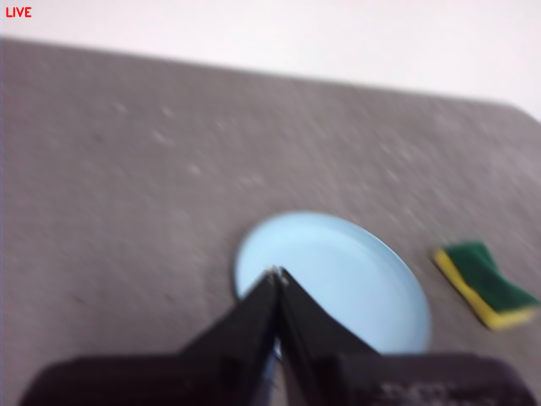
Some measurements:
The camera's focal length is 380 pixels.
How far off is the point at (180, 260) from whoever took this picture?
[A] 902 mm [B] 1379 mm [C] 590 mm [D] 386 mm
D

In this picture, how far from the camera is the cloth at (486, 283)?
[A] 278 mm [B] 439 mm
B

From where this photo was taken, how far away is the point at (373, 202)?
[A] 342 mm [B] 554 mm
B

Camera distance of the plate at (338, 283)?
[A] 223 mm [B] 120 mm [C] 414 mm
C

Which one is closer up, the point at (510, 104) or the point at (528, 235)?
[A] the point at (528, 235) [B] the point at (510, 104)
A

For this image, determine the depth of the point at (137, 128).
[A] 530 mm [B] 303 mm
A

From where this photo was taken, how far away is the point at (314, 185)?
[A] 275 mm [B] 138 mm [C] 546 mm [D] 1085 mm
C

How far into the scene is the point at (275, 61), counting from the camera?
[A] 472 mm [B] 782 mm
B

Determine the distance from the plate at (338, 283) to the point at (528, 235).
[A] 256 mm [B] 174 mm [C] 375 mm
C

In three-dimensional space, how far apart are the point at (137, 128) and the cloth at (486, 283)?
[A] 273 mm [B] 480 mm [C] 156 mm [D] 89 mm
B

